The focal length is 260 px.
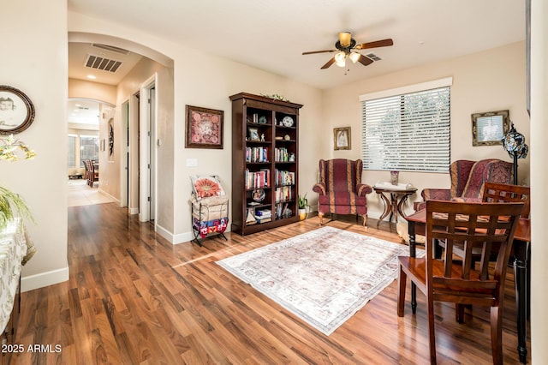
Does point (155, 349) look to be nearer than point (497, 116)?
Yes

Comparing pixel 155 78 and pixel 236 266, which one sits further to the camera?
pixel 155 78

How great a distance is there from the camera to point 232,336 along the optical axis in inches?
66.2

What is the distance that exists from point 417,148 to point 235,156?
312 centimetres

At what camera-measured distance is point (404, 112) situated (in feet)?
14.9

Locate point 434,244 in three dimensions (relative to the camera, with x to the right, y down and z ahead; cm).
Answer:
(139, 54, 221)

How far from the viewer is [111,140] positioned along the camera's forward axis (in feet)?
21.6

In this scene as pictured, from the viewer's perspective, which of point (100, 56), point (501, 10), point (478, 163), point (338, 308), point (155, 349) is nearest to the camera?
point (155, 349)

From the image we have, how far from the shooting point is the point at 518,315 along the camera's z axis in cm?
152

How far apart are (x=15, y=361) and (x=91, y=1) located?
3.00 meters

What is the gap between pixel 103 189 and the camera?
7738 millimetres

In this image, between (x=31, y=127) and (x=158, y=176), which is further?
(x=158, y=176)

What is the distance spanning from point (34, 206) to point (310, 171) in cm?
436

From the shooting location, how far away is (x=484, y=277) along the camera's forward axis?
1.43 meters

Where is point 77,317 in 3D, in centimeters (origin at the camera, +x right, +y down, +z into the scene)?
(-142, 97, 185)

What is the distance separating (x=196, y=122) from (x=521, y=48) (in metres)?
4.49

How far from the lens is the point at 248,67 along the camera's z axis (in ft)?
14.0

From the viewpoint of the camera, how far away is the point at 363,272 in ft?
8.57

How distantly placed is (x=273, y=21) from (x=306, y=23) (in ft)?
1.27

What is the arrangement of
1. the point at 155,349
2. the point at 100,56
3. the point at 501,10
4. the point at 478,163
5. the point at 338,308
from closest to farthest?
1. the point at 155,349
2. the point at 338,308
3. the point at 501,10
4. the point at 478,163
5. the point at 100,56

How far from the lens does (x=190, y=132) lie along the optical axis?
3.56 metres

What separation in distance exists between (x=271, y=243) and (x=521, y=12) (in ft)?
12.5

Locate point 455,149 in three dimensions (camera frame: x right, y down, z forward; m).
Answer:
(2.84, -0.52, 4.00)
